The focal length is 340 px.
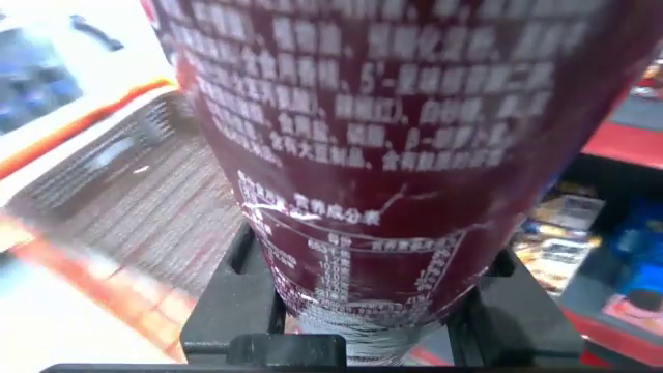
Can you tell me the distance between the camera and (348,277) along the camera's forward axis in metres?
0.064

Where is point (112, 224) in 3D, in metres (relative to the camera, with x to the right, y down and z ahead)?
(-0.371, 0.054, 0.587)

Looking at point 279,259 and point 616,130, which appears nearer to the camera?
point 279,259

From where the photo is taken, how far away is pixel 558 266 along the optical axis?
2.252 ft

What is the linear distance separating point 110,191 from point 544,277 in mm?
874

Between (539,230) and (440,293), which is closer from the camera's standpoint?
(440,293)

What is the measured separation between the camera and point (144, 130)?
67.9 cm

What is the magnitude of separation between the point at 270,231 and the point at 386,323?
0.119ft

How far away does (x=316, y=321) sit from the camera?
0.083 metres

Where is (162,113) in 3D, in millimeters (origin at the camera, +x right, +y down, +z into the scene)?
(-341, -162, 700)

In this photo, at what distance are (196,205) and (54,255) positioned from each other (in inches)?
9.09

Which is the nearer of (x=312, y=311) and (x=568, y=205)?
(x=312, y=311)

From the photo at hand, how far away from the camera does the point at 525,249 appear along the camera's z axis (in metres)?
0.686

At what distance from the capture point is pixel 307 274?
0.220 feet

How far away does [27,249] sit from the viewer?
1.812 feet

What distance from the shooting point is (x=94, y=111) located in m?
0.649

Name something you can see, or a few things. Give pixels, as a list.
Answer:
- dark red canister (394, 135)
